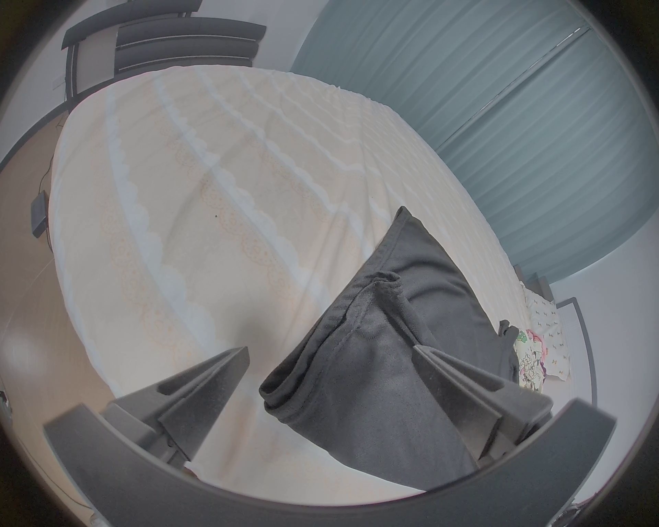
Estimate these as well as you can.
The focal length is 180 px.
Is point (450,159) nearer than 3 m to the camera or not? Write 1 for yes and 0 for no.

1

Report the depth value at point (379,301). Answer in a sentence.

The camera is 0.148 m from point (379,301).

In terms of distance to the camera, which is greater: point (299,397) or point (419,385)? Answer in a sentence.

It would be point (419,385).

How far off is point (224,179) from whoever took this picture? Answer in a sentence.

It's 0.131 m away.

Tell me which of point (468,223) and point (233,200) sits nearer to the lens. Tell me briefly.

Going with point (233,200).

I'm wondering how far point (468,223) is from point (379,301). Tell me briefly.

Estimated: 0.593 m.

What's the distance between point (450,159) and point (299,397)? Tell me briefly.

approx 1.652 m

